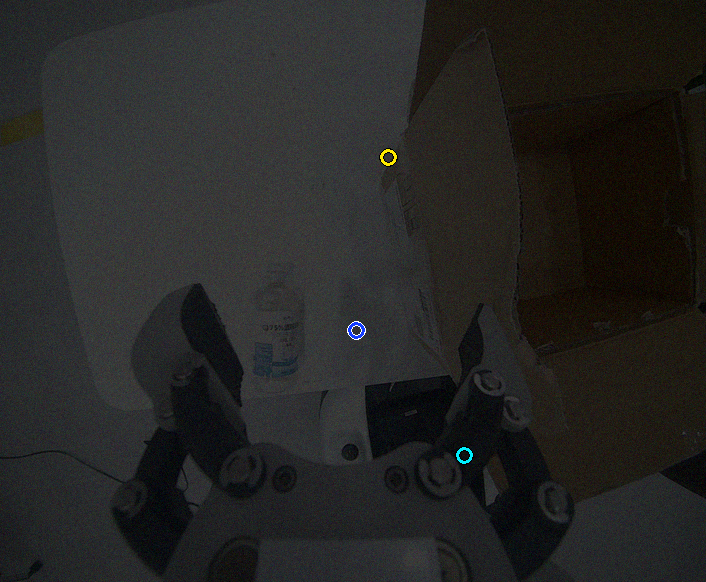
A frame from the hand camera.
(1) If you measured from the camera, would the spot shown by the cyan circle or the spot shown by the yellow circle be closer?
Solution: The spot shown by the cyan circle is the nearer one.
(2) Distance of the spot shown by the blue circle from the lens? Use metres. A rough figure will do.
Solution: 0.42 m, roughly.
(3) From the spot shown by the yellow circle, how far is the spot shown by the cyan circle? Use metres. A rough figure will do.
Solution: It comes to 0.40 m.
